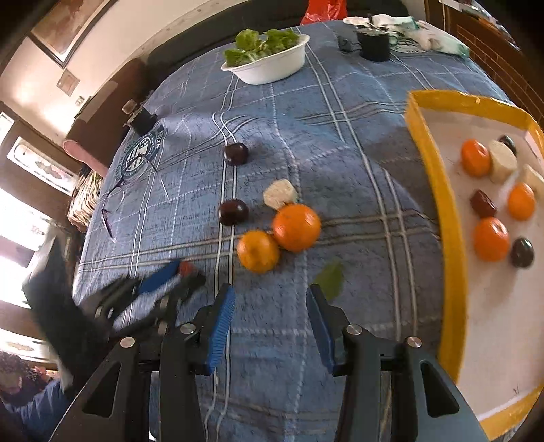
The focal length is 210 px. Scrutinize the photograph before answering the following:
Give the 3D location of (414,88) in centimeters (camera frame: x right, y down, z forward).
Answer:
(19.7, -19.8, 17.7)

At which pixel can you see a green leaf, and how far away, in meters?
(329, 279), 0.157 meters

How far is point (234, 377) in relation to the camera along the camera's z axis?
15.3cm

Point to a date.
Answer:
[483,203]

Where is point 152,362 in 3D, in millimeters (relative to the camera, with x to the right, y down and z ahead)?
(-45, 50, 60)

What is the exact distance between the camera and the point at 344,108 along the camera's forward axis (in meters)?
0.206

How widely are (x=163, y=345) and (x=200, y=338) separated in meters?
0.016

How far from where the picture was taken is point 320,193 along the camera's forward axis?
18.4 cm

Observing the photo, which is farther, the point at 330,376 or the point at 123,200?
the point at 123,200

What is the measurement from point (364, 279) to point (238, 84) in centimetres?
37.2

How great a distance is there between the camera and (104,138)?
0.950 meters

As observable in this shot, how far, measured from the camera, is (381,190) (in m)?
0.156

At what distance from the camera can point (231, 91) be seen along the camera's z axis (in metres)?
0.309

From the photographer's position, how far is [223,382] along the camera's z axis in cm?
15.3

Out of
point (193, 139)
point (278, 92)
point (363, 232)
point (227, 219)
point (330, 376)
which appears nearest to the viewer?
point (330, 376)

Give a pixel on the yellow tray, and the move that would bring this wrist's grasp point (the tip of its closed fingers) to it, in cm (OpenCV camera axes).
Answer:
(445, 218), offset (12.7, -4.8, -1.9)

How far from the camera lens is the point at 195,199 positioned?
240mm

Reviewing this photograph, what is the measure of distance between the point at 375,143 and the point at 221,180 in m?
0.175

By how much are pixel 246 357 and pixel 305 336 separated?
0.181 ft
